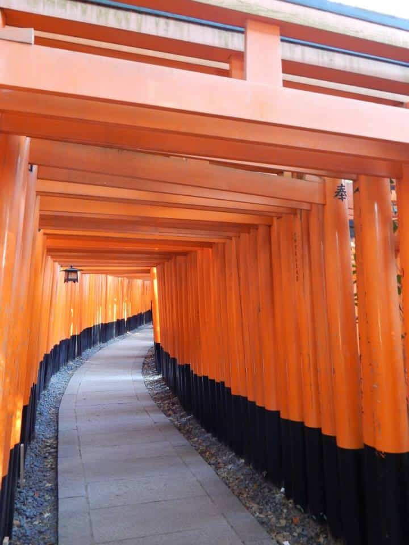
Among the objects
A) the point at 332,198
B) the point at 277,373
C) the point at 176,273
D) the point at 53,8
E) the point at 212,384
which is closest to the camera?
the point at 53,8

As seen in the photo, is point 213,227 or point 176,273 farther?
point 176,273

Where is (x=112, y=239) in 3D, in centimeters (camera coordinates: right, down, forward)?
(-124, -45, 593)

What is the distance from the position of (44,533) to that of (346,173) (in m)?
3.85

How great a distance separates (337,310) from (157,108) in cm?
239

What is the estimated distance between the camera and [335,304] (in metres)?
3.57

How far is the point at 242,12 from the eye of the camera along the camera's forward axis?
2104 millimetres

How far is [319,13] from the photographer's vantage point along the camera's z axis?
2232 millimetres

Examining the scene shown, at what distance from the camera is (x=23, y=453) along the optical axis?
15.9 feet

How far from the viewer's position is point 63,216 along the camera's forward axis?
15.6 ft

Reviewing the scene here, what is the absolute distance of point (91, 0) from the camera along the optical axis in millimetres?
2291

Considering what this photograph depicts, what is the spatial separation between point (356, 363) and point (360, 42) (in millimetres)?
2311

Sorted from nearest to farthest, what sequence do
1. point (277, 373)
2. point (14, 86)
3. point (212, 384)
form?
1. point (14, 86)
2. point (277, 373)
3. point (212, 384)

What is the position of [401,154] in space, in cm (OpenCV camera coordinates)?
(117, -70, 261)

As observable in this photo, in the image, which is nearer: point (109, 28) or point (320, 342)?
point (109, 28)

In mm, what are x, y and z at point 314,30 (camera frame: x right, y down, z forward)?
(570, -1248, 2268)

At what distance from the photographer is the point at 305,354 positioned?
4.02 metres

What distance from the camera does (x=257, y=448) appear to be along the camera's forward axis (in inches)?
197

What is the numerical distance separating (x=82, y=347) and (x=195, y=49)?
47.0 feet

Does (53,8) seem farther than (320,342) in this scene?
No

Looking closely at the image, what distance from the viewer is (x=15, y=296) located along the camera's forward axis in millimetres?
2930

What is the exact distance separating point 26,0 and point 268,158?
1.51 metres

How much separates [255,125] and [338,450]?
2612mm
